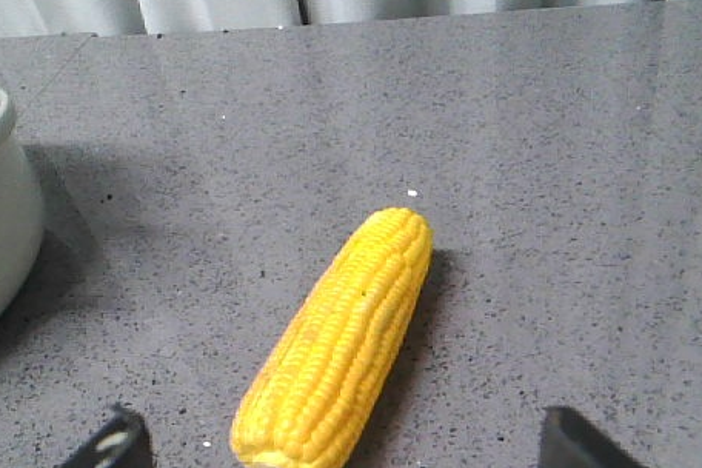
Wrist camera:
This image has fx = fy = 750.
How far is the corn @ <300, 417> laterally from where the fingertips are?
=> Left 1.5 centimeters.
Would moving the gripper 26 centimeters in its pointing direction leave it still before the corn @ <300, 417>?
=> No.
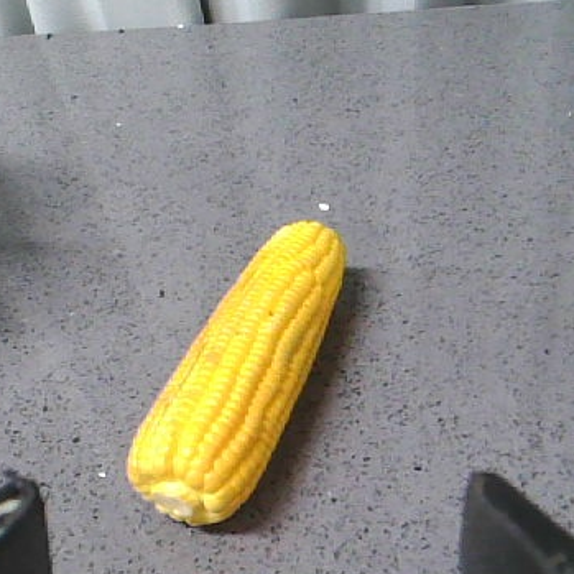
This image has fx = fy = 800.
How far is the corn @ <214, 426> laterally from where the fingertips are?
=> Left 1.2 centimeters.
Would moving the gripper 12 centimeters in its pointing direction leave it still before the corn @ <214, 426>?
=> Yes.
